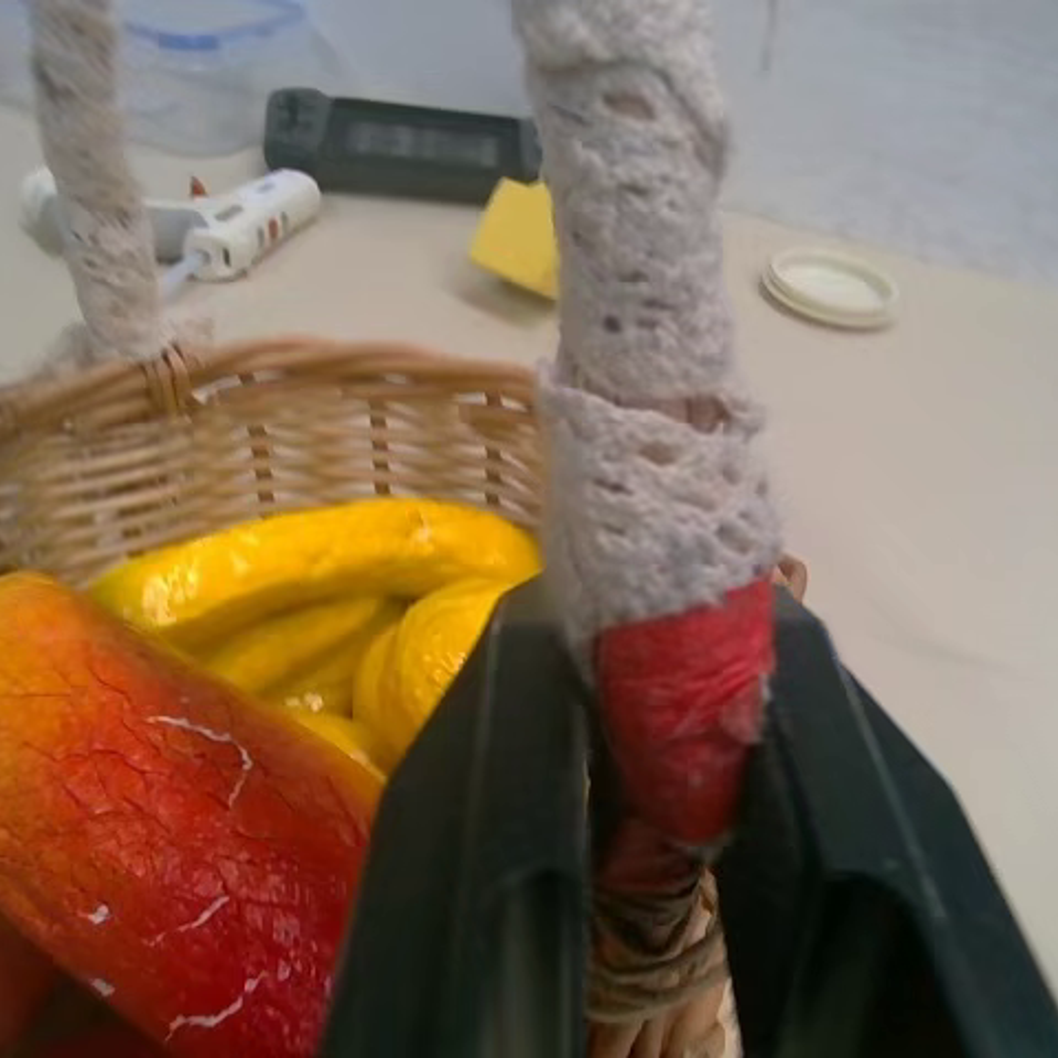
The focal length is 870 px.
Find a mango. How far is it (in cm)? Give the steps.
Position in the image: (168, 836)
Edge pixels: (54, 958), (216, 680)
Span in the image = √((216 - 54)² + (958 - 680)²) = 322 px
Physical span ≈ 4.9 cm
Depth = focal length · physical span / span in the image = 870 · 4.9 / 322 = 13.2 cm
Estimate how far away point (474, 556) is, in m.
0.231
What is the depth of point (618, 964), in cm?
9.2
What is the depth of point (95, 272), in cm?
21.9
